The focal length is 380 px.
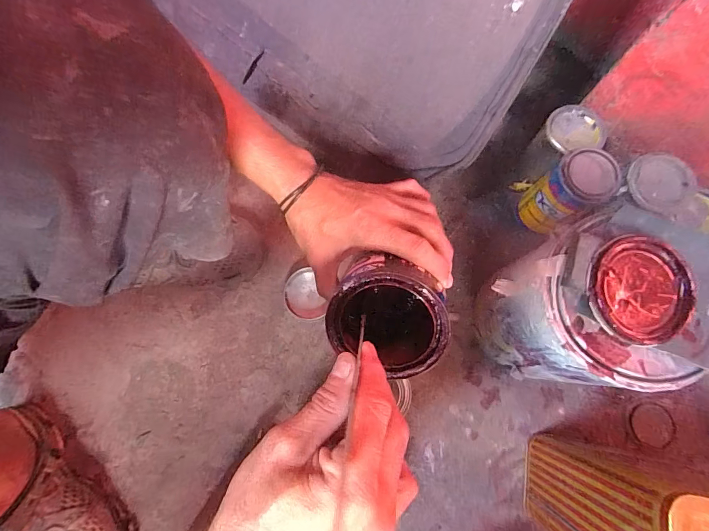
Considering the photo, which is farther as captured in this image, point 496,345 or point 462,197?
point 462,197

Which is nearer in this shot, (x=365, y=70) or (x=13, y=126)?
(x=13, y=126)

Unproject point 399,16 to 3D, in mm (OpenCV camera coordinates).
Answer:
(47, -264, 401)

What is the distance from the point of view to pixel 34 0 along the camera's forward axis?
113mm

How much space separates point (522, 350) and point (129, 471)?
51.3 centimetres

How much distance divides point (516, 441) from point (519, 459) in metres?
0.021

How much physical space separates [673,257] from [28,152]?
0.423 m

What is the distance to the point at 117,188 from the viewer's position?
5.51 inches

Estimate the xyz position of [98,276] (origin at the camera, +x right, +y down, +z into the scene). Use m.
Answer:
(-0.117, 0.005, 0.169)

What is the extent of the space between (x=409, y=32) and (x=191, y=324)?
0.460m

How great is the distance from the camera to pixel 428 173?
439 mm

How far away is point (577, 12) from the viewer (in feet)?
1.752

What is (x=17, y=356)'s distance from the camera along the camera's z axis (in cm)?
51.6

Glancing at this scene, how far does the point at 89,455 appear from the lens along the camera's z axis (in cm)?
48.8

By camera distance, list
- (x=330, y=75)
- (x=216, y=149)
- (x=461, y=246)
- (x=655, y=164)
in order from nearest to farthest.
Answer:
(x=216, y=149)
(x=655, y=164)
(x=330, y=75)
(x=461, y=246)

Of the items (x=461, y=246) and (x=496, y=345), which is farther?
(x=461, y=246)

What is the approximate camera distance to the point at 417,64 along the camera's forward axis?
407mm

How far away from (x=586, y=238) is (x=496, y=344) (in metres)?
0.187

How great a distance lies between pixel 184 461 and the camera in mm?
487

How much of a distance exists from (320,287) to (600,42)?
526 millimetres

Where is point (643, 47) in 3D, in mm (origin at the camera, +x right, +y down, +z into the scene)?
(299, -226, 396)

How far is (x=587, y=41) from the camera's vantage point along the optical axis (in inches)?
21.38

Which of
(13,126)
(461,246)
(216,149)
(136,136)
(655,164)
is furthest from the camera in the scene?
(461,246)
